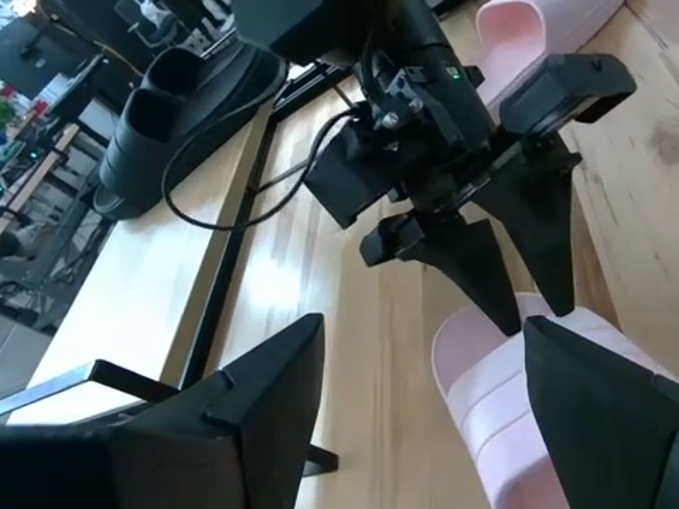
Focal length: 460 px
| the pink slide at pixel <529, 28> distance (gripper tips) (m) | 0.404 |
